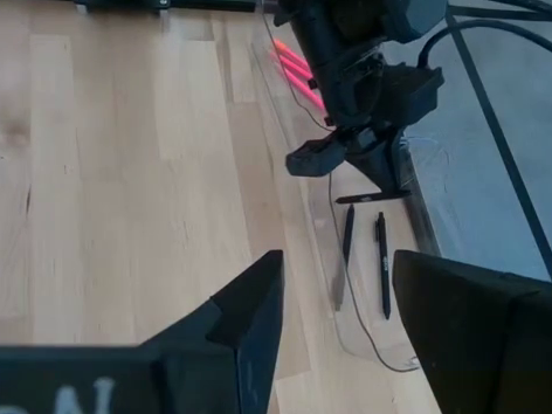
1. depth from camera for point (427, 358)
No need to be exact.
0.08 meters or so.
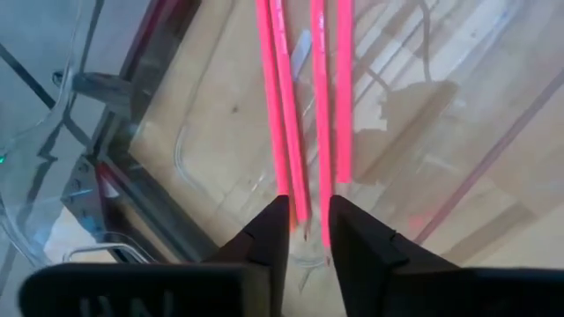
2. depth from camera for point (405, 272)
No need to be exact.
0.05 meters or so.
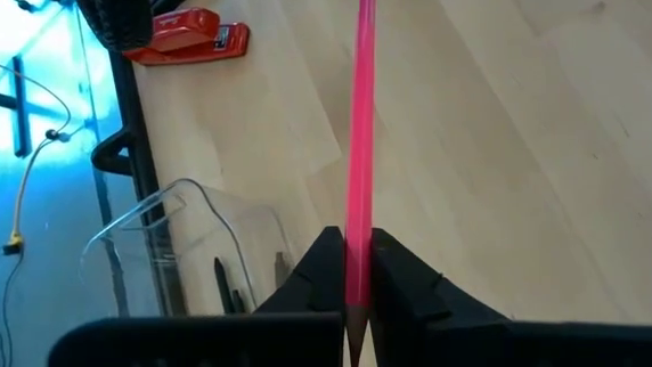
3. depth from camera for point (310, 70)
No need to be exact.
0.39 meters or so.
